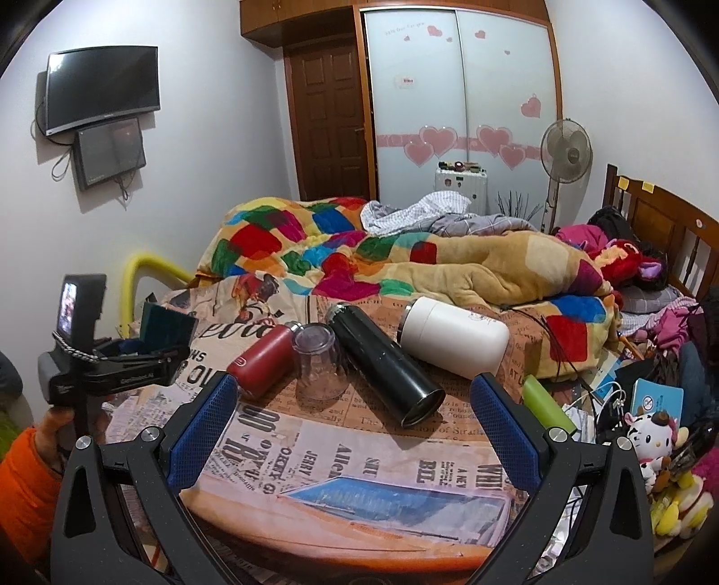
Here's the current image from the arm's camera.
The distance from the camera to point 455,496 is twenty-two centimetres.
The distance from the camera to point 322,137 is two hundred fifty-two centimetres.
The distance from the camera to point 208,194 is one hundred sixty-seven centimetres.
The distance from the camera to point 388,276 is seventy-five centimetres.
